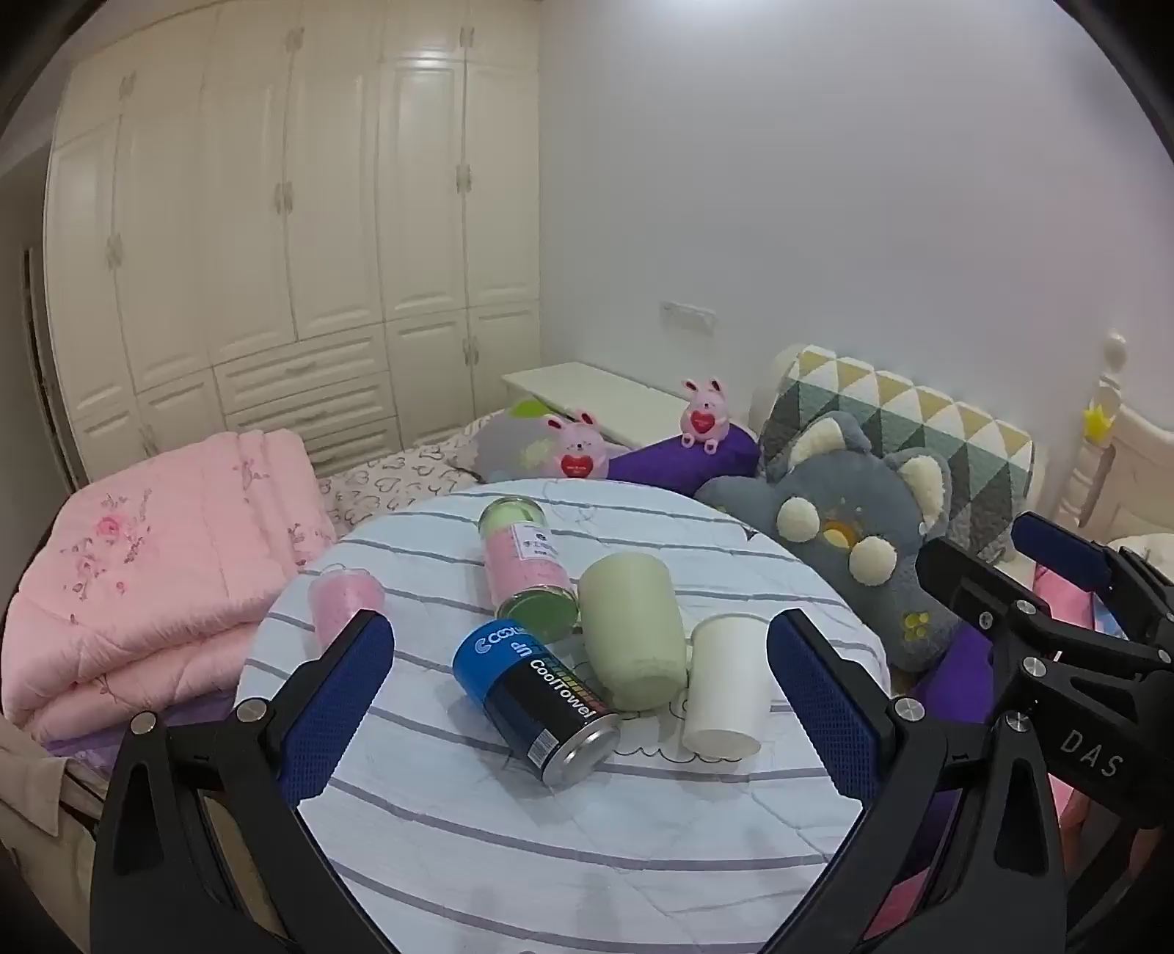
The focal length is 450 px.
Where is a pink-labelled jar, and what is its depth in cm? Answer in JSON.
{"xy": [532, 591], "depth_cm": 33.2}
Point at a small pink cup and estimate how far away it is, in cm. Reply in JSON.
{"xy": [340, 594], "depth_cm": 31.8}
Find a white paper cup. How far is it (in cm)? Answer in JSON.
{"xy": [731, 684], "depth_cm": 25.6}
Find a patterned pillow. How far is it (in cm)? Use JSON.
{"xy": [882, 412], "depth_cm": 82.8}
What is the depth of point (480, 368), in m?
2.107
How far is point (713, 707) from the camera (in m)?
0.248
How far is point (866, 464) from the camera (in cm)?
76.1
